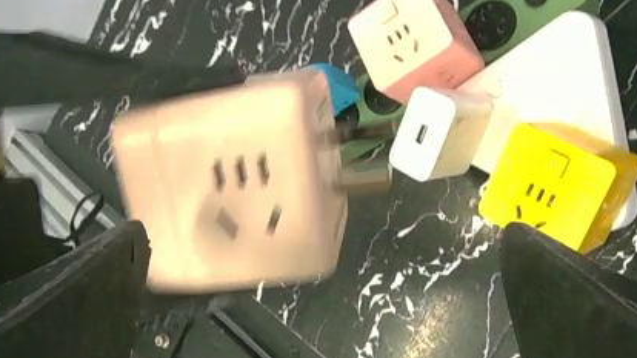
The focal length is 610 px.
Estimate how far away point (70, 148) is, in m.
0.723
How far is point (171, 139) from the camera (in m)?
0.165
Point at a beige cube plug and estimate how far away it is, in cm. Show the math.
Position in the image: (226, 171)
Endpoints: (126, 207), (339, 169)
Apparent size = sqrt((339 - 126)^2 + (207 - 169)^2) = 216 px
Real size: about 6.3 cm
Depth = focal length * real size / apparent size = 610 * 6.3 / 216 = 17.8 cm
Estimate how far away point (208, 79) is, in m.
0.173
